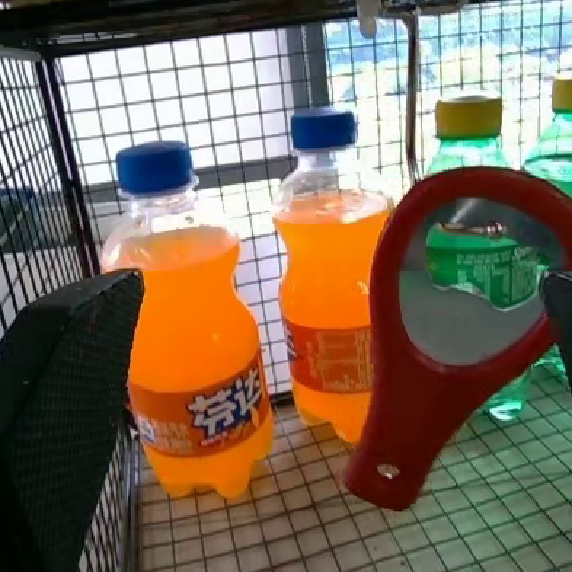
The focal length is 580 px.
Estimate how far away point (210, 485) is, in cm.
25.9
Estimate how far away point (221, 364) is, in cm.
24.1
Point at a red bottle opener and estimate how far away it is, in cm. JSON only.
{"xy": [419, 377], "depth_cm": 14.8}
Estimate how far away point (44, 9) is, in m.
0.097
